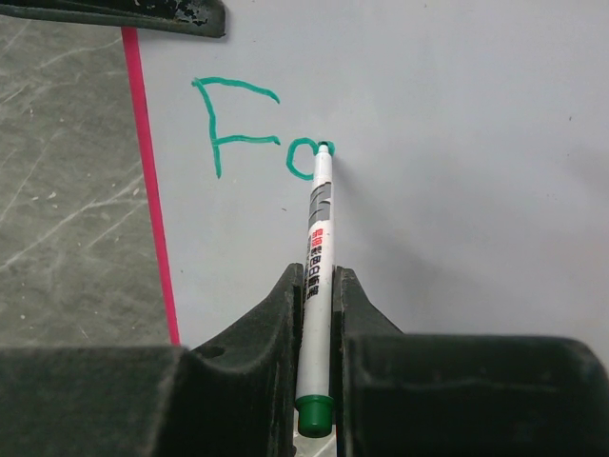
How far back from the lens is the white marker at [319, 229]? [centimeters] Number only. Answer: 15.1
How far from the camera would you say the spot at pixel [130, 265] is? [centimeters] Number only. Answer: 36.6
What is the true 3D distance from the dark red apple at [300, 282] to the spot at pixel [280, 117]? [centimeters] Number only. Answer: Not in the image.
